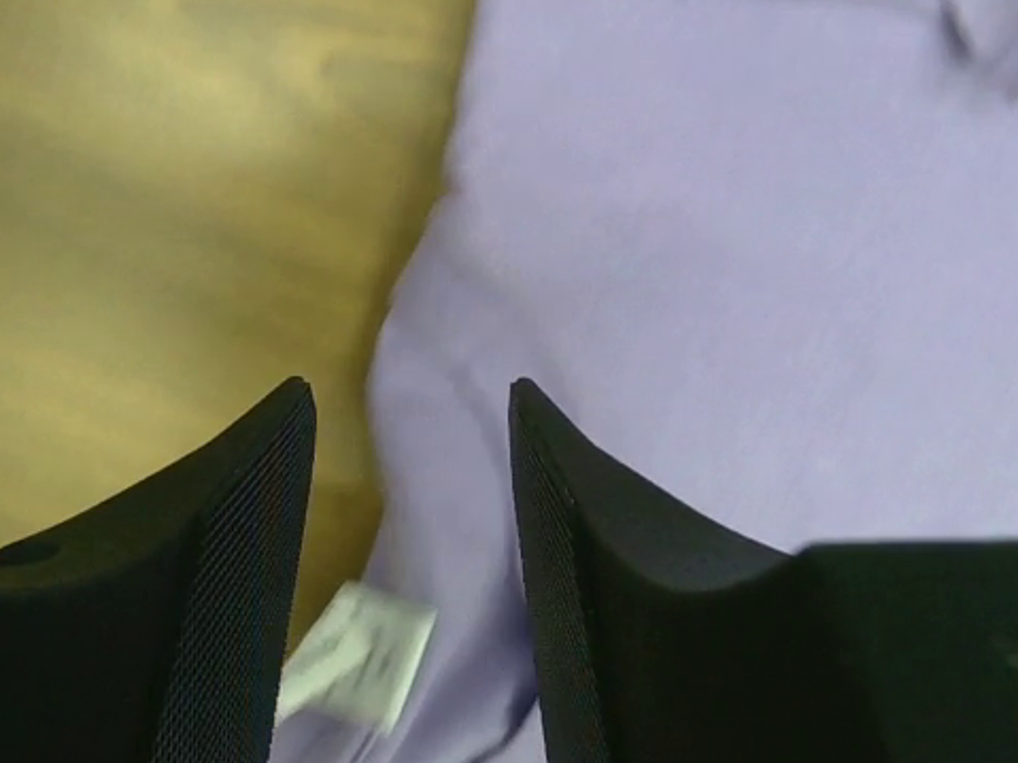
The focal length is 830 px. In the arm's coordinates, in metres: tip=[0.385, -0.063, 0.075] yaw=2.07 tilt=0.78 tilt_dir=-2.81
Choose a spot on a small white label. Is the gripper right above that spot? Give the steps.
Small white label: pixel (324, 679)
Spot straight below the gripper: (380, 330)
Offset right in the picture ≈ -0.018 m
Offset up in the picture ≈ -0.080 m
Picture right, in the arm's axes = (cos(yaw), sin(yaw)) = (cos(2.07), sin(2.07)) = (-0.479, 0.878)
Picture up, in the arm's axes = (-sin(yaw), cos(yaw)) = (-0.878, -0.479)
Move = offset right × picture right + offset up × picture up = -0.018 × (-0.479, 0.878) + (-0.080) × (-0.878, -0.479) = (0.079, 0.023) m
Target = tip + move = (0.385, -0.063) + (0.079, 0.023) = (0.464, -0.040) m
Length of the move = √(0.079² + 0.023²) = 0.082 m
Lined up (within 0.02 m)? 0.082 ≥ 0.02, so no
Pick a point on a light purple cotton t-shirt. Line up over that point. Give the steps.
Light purple cotton t-shirt: pixel (778, 205)
Spot straight below the gripper: (380, 330)
Offset right in the picture ≈ 0.108 m
Offset up in the picture ≈ 0.030 m
Picture right, in the arm's axes = (cos(yaw), sin(yaw)) = (cos(2.07), sin(2.07)) = (-0.479, 0.878)
Picture up, in the arm's axes = (-sin(yaw), cos(yaw)) = (-0.878, -0.479)
Move = offset right × picture right + offset up × picture up = 0.108 × (-0.479, 0.878) + 0.030 × (-0.878, -0.479) = (-0.078, 0.080) m
Target = tip + move = (0.385, -0.063) + (-0.078, 0.080) = (0.307, 0.017) m
Length of the move = √((-0.078)² + 0.080²) = 0.112 m
Lined up already (within 0.02 m)? 0.112 ≥ 0.02, so no
